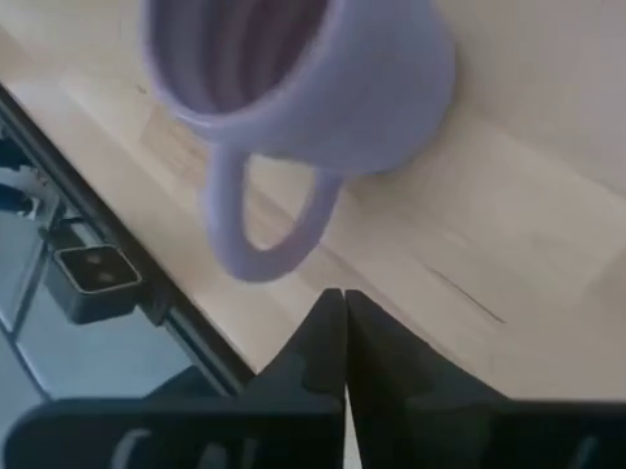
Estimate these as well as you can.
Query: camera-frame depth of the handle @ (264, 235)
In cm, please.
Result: Around 24.5 cm
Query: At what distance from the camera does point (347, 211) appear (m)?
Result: Around 0.218 m
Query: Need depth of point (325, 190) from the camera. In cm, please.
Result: Around 19.1 cm
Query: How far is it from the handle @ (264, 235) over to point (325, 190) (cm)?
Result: Around 6.6 cm
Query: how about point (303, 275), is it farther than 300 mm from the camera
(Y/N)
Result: N
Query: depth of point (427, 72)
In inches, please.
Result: Around 6.2 in
